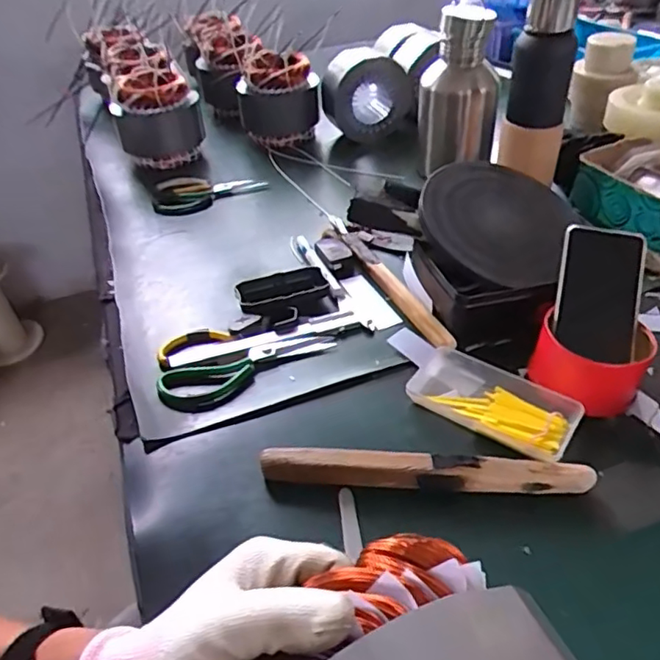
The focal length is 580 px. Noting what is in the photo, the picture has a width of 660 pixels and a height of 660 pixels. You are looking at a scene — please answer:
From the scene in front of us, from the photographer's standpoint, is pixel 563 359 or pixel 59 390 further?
pixel 59 390

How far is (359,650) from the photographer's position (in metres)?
0.23

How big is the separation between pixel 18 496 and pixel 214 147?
100.7 centimetres

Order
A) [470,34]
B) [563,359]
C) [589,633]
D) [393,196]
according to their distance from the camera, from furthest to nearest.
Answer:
[470,34], [393,196], [563,359], [589,633]

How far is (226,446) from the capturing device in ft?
1.83

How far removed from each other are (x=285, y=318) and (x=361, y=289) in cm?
12.0

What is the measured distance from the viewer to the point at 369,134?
113.1 cm

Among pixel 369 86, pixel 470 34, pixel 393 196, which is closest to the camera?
pixel 393 196

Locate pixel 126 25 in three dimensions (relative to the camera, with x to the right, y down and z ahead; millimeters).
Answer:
(-423, -635, 1211)

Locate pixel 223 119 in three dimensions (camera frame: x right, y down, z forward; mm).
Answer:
(-227, -448, 1236)

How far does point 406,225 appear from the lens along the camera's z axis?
2.211ft

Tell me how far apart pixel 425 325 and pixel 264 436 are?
21.9cm

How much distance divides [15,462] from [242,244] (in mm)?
1099

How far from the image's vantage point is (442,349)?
24.68 inches

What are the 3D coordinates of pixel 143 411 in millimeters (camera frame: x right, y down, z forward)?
(-188, 82, 588)

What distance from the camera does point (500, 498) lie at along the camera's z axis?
0.50 metres

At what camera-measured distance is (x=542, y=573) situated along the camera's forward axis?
0.45 meters

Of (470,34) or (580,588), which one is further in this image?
(470,34)

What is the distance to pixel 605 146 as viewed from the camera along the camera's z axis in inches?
35.15

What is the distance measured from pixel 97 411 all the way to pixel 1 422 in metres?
0.27

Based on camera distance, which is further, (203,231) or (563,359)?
(203,231)

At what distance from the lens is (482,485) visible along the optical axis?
0.50 meters

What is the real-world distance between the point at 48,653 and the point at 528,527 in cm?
36.0
